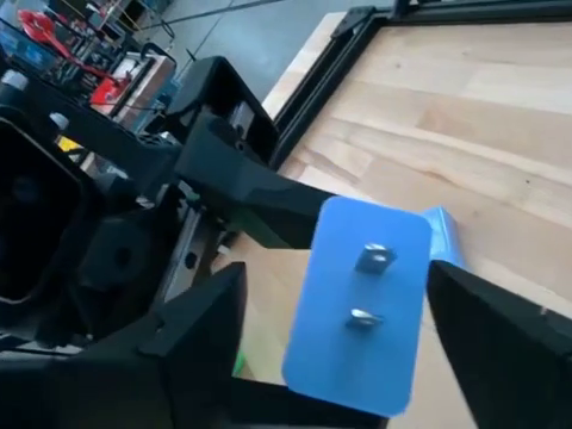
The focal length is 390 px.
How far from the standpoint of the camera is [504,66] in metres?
0.383

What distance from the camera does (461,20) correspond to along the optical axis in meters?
0.454

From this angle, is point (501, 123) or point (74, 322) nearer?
point (74, 322)

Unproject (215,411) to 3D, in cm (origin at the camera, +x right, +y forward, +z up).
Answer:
(-1.5, 8.3, -4.2)

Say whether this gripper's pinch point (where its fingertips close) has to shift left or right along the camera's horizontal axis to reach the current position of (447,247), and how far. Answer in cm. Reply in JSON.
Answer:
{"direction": "right", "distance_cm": 11.4}

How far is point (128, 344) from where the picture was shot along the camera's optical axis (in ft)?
0.206

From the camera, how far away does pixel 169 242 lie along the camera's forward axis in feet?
0.463

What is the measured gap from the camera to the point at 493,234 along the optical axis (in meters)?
0.311

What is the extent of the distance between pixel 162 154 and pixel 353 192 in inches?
13.05

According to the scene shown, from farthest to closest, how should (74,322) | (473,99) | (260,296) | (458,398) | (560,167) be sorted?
(260,296), (473,99), (560,167), (458,398), (74,322)

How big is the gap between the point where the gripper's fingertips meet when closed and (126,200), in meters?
0.082

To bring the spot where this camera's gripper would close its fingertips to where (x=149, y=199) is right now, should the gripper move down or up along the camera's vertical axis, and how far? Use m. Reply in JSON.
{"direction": "up", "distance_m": 0.024}

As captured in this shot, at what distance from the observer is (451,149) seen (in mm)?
383

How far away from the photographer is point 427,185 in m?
0.383

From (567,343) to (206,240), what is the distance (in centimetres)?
11.6

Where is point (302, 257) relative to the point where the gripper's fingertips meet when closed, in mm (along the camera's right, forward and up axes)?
(3, 353, -34)

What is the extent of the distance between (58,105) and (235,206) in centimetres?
6.5

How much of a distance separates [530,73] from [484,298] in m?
0.375

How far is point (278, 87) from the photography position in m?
0.716

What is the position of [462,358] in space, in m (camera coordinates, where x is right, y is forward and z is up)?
(0.040, 0.086, -0.033)

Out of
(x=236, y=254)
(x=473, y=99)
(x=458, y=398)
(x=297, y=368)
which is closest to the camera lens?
(x=297, y=368)

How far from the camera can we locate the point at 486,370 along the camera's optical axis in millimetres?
77

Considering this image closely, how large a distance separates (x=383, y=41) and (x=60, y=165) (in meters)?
0.543

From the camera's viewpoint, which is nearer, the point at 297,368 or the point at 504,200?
the point at 297,368

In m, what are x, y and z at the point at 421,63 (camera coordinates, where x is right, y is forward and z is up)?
(0.170, 0.475, 0.189)

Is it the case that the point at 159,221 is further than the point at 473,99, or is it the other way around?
the point at 473,99

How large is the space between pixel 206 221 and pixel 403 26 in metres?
0.515
